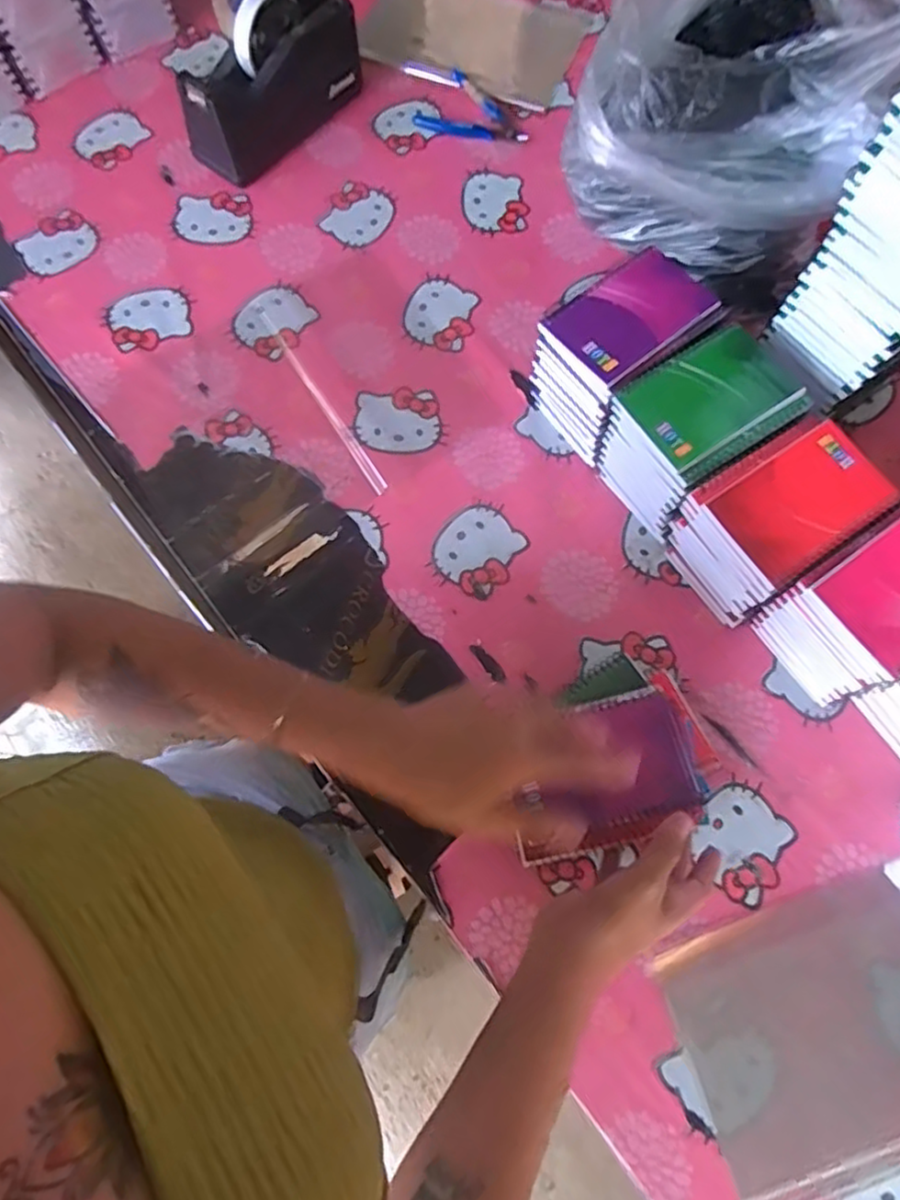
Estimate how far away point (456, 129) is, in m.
0.754
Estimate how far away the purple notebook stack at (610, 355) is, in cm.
60.2
